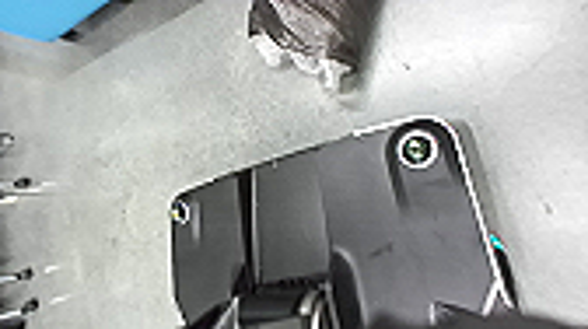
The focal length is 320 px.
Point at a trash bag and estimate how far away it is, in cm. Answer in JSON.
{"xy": [309, 33], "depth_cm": 71.8}
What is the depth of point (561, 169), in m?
0.611
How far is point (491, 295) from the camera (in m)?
0.406
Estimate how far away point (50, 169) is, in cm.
173.8
